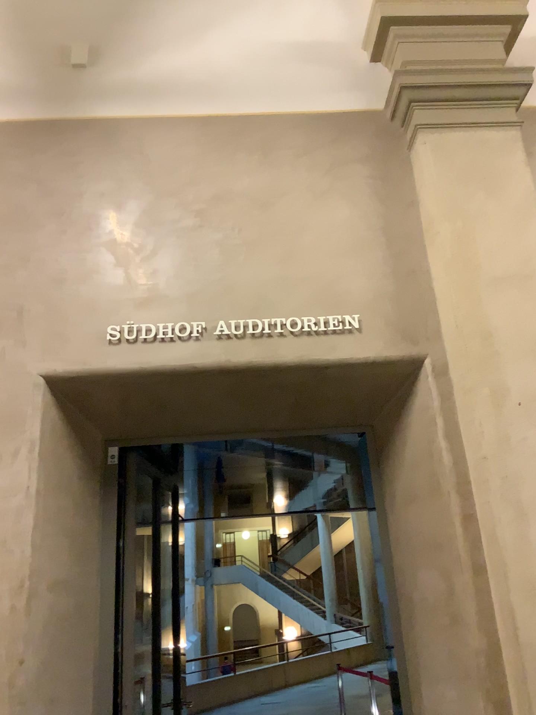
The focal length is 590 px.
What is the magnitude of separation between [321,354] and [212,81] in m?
1.77

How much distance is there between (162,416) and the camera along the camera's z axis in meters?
3.08

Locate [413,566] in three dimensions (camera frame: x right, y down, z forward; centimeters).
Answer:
(70, 104, 284)

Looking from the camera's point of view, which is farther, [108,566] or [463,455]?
[108,566]

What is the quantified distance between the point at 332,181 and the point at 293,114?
19.7 inches

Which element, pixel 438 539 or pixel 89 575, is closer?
pixel 438 539

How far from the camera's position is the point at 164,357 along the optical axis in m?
2.78

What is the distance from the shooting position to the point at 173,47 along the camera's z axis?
3496 millimetres

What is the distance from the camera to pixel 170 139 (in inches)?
129

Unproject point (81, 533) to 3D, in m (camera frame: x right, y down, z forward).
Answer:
(-0.89, 0.88, 2.86)

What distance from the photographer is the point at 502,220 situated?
2.92m

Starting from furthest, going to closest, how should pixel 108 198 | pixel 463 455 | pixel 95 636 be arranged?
pixel 108 198 > pixel 95 636 > pixel 463 455

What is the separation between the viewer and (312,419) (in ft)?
10.5

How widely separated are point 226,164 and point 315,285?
86 cm

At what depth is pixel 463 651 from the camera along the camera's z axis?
2439mm

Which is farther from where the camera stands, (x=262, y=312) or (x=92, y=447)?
(x=92, y=447)

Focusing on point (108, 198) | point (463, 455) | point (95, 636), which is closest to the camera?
point (463, 455)

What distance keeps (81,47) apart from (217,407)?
2262 millimetres

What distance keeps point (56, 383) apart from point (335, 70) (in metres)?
2.37

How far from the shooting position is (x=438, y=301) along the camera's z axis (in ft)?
9.29

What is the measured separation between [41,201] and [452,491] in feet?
8.08

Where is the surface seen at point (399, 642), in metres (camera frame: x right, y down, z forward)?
(0.65, 1.43, 2.91)

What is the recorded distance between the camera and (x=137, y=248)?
3000mm
